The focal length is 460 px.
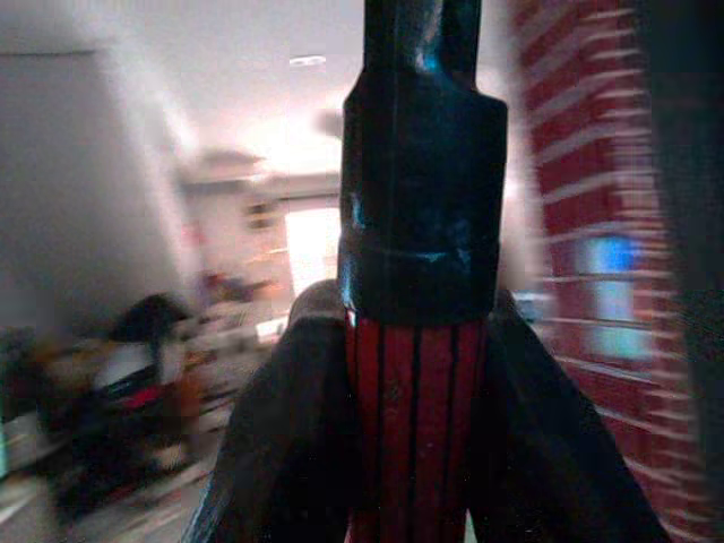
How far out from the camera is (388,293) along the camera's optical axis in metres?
0.059

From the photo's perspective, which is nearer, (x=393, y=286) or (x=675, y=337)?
(x=393, y=286)

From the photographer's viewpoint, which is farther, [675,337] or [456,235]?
[675,337]

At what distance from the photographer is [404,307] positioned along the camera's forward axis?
0.194ft

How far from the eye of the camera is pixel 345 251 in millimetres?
63

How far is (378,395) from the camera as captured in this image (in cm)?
6.3

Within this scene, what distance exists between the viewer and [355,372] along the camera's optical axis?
0.210ft

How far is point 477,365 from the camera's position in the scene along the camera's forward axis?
0.062 meters

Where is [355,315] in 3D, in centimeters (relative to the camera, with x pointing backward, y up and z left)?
(-6.2, -0.6, 0.1)

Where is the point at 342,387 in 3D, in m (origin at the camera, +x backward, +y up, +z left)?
(-0.061, -0.016, 0.003)

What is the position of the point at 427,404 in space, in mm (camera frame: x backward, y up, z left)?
(-62, -18, -8)

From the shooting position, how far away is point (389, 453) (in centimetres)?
6.4

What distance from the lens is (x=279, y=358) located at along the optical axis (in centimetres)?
6.0

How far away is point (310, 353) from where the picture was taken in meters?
0.060
